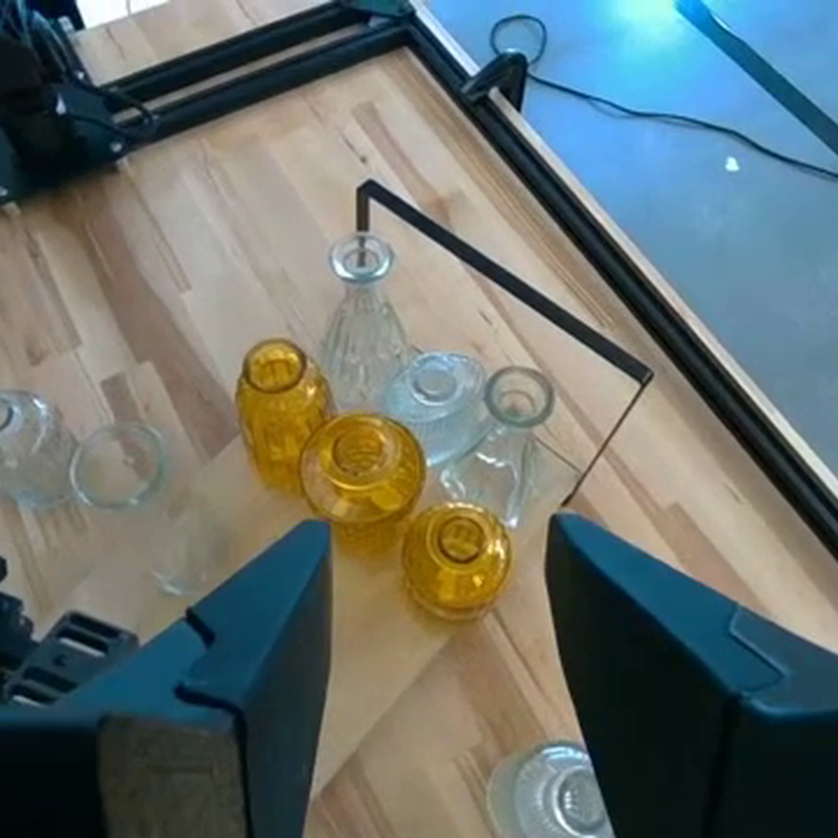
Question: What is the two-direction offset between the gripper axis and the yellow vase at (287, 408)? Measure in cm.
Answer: left: 5.9 cm and down: 9.1 cm

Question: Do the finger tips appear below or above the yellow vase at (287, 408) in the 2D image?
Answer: below

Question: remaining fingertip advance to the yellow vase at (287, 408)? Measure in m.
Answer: 0.311 m

